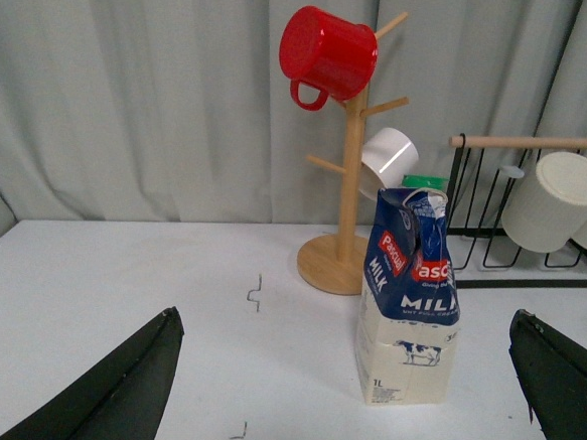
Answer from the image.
[request] Does the spot at pixel column 519, row 45 appear closer to the camera than the spot at pixel column 41, row 426 in this picture? Reply YES or NO.
[reply] NO
[request] Is the spot at pixel column 124, row 18 set back farther from the camera than the spot at pixel column 27, row 126? Reply YES or NO.
[reply] NO
[request] Looking at this photo, what's the depth of the spot at pixel column 385, row 63? Tell me briefly.
[reply] Maybe 0.479m.
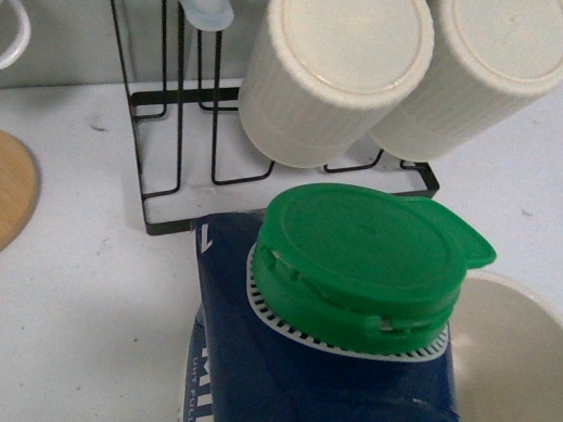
[request] Looking at this photo, what's the depth of the spot at pixel column 169, row 279? Tell me briefly.
[reply] Maybe 0.274m.
